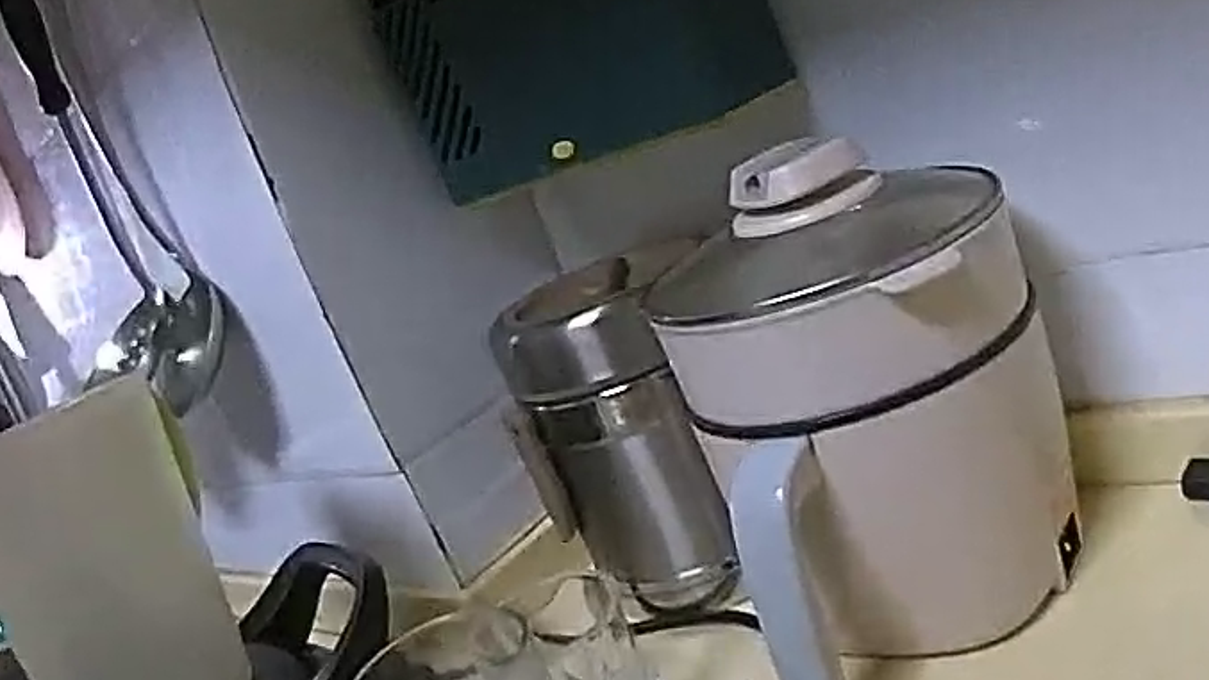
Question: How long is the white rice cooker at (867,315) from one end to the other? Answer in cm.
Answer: It's 23.4 cm long.

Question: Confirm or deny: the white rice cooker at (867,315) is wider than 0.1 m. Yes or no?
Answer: yes

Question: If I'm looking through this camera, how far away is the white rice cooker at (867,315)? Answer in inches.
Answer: The depth is 16.3 in.

